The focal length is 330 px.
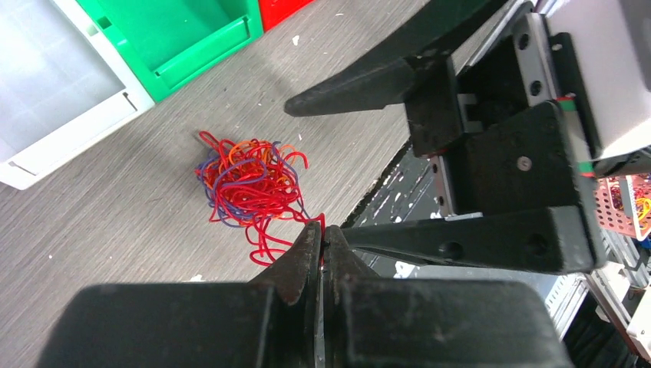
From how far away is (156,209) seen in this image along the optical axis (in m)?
0.325

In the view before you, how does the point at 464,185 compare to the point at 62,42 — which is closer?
the point at 464,185

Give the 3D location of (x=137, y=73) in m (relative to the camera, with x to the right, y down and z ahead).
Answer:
(-0.145, -0.086, 0.253)

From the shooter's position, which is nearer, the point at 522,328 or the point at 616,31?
the point at 522,328

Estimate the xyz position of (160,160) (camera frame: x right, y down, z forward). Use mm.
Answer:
(-160, -25, 321)

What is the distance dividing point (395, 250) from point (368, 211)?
11.28 inches

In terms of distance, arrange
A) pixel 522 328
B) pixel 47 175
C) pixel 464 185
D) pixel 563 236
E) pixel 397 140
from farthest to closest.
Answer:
pixel 397 140, pixel 47 175, pixel 464 185, pixel 563 236, pixel 522 328

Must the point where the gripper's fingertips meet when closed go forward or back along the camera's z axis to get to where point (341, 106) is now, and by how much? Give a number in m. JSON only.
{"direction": "forward", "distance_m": 0.045}

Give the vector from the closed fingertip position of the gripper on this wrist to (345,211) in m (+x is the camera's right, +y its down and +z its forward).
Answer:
(0.028, 0.014, 0.273)

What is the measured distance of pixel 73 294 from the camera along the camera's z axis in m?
0.303

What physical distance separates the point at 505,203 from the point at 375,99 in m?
0.092

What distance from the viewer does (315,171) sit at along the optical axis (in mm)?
396

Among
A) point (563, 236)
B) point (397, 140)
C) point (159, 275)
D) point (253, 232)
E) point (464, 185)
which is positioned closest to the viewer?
point (563, 236)

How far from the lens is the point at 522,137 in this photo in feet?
0.416

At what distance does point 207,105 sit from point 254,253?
6.58 inches

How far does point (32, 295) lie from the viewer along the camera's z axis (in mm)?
289

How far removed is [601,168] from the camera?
0.521 feet

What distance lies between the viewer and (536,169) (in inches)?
4.84

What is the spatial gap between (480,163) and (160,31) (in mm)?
302

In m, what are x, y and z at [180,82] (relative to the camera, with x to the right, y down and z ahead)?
(-0.127, -0.091, 0.289)

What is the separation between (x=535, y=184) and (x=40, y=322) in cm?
39.5

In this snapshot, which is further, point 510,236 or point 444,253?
point 444,253

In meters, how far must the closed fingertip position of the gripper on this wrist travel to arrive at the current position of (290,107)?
0.074

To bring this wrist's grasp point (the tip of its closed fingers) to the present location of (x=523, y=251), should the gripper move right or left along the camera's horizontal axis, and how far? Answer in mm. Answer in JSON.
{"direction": "right", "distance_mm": 72}

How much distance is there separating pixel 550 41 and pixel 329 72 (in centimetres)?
28.4

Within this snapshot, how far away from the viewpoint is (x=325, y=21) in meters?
0.377

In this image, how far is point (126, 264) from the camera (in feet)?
1.047
